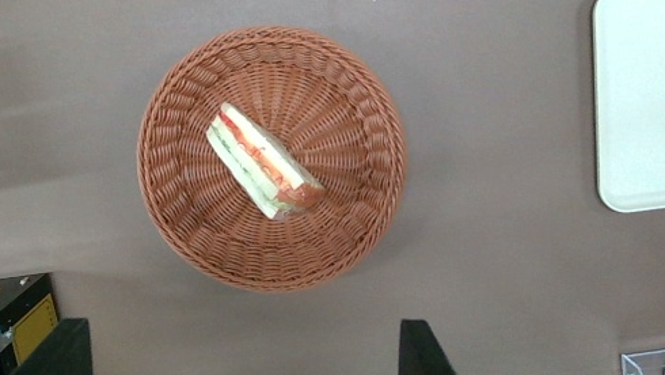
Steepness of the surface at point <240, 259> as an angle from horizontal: 52 deg
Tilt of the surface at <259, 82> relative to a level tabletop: 1 deg
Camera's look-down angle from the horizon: 77 deg
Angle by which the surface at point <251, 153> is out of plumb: 47 deg
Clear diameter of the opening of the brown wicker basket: 27.5 cm
